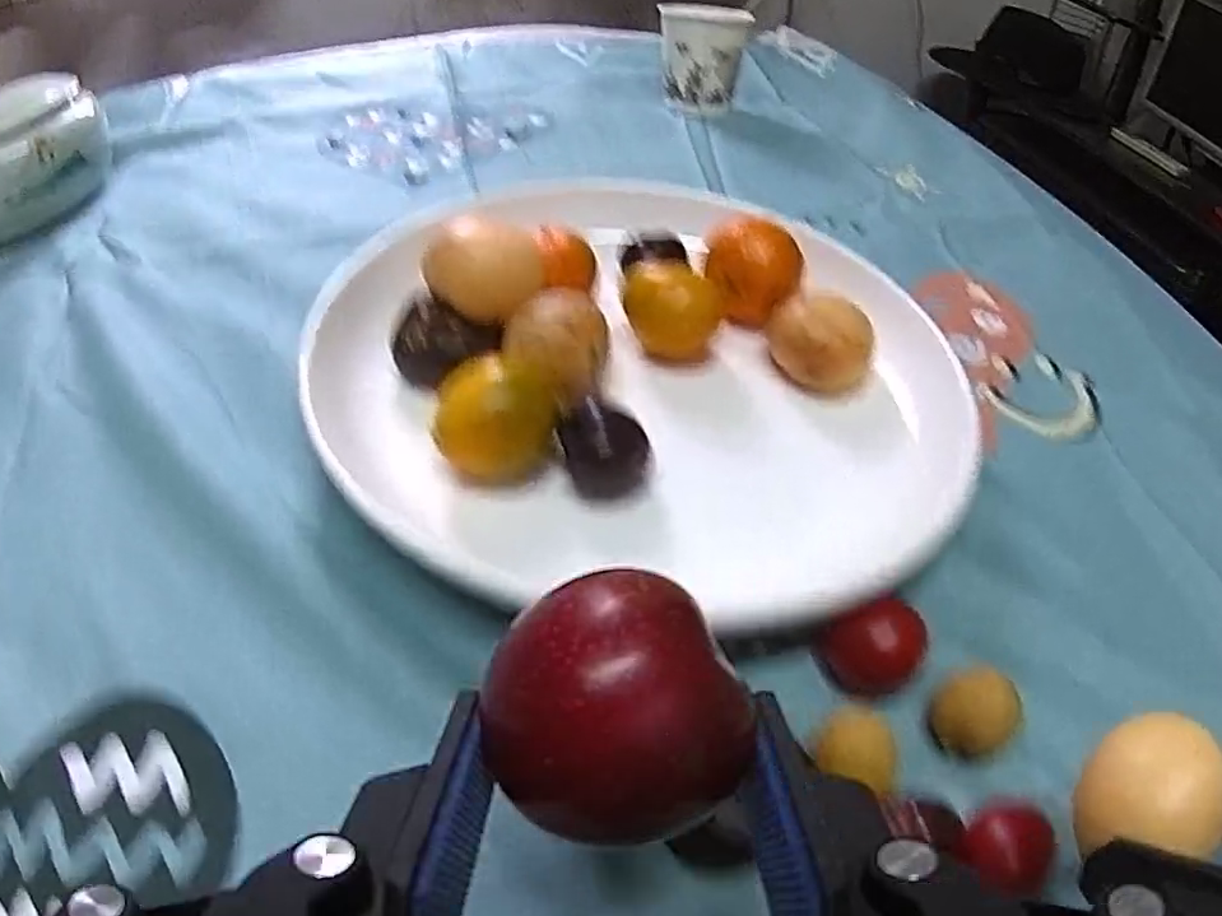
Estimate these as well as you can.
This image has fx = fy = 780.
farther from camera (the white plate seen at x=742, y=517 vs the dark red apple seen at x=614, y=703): white plate
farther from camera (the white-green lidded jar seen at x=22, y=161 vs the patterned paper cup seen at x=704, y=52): patterned paper cup
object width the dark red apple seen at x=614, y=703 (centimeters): 4
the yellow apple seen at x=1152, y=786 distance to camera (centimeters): 12
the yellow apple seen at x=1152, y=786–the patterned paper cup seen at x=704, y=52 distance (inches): 22
